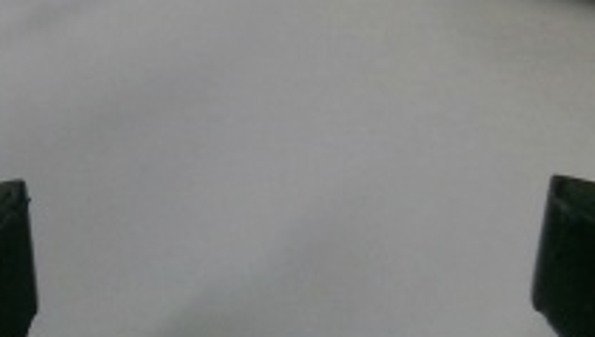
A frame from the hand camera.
point (x=446, y=318) camera range: 156 mm
point (x=106, y=307) camera range: 144 mm
point (x=338, y=219) camera range: 168 mm
point (x=281, y=128) camera range: 184 mm
point (x=247, y=301) camera range: 151 mm
